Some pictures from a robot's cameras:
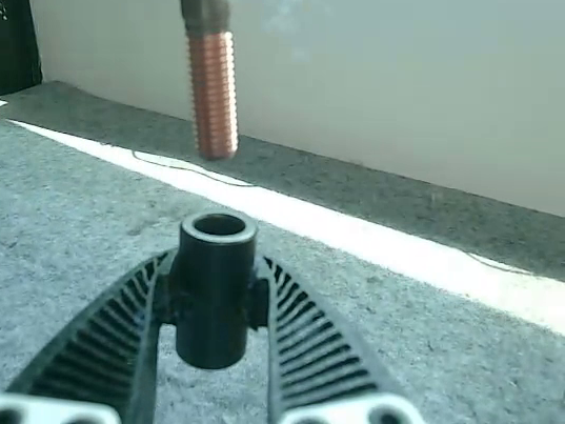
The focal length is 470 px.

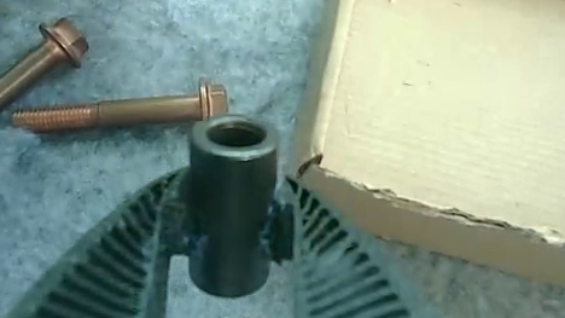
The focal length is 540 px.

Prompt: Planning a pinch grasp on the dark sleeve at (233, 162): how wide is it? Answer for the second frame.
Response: about 0.019 metres

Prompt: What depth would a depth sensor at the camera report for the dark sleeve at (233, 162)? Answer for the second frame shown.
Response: about 0.106 metres

